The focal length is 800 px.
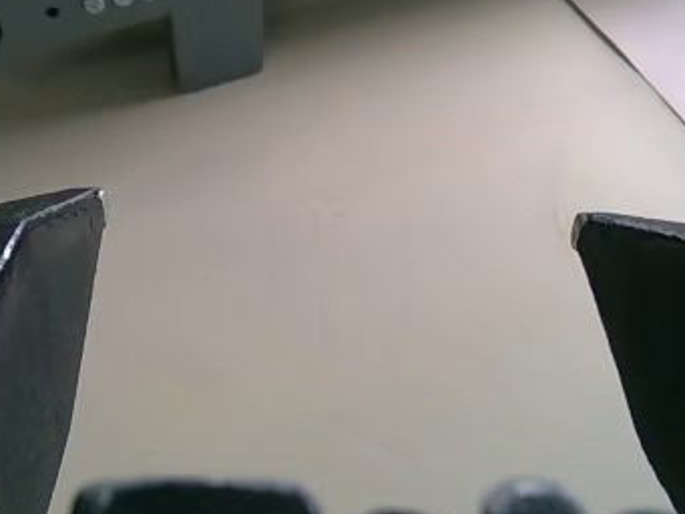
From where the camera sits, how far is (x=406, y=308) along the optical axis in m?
0.275

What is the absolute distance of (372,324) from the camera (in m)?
0.270

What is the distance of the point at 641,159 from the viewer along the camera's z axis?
0.328 metres

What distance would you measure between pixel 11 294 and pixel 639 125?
318mm

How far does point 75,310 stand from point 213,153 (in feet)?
0.759

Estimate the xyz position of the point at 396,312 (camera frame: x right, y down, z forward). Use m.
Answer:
(0.018, 0.018, 0.274)

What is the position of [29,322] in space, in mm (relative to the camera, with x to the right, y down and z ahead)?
(-30, 6, 75)

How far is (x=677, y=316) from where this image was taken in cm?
8.5

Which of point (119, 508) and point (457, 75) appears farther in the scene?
point (457, 75)

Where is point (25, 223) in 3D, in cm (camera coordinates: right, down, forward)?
(-3.2, -0.3, 7.8)

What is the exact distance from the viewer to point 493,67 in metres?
0.362

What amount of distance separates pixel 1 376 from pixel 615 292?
0.070 metres

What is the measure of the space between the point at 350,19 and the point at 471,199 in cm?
12.6

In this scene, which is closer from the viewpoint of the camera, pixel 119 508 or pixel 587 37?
pixel 119 508

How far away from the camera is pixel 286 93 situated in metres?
0.342

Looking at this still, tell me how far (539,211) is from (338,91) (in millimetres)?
101

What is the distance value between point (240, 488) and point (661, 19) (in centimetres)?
39.7

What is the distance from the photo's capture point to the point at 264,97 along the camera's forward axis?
340 mm

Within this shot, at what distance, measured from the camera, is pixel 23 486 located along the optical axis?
0.072 meters

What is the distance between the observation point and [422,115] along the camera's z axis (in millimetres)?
340
